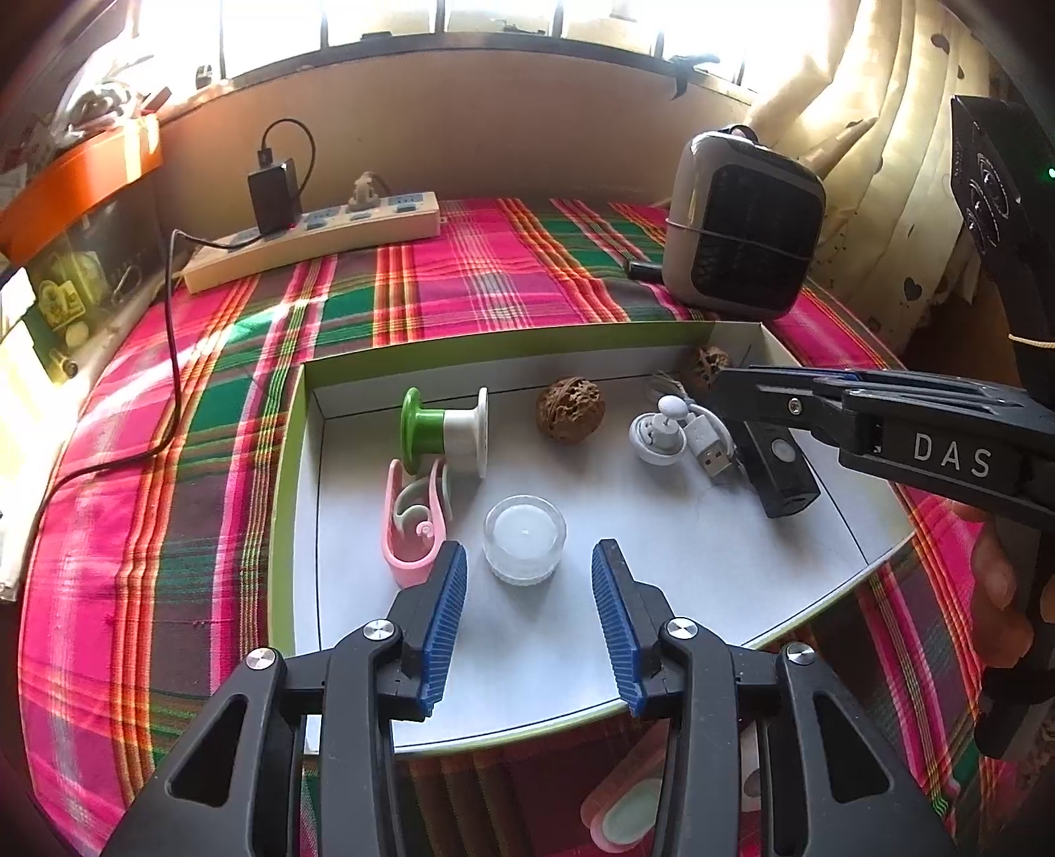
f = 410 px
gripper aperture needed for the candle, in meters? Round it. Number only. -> 0.03
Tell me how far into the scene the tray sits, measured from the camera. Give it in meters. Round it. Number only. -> 0.14
